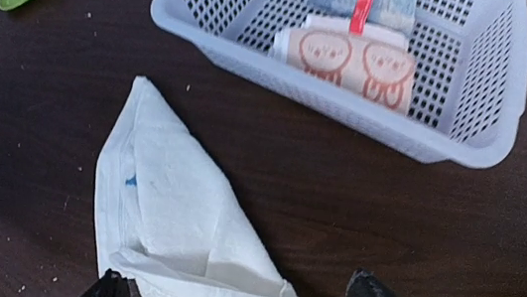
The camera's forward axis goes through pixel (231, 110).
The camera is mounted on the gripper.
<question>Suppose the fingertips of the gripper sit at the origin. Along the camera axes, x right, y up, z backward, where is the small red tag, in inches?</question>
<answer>[5.3, 6.5, -8.9]</answer>
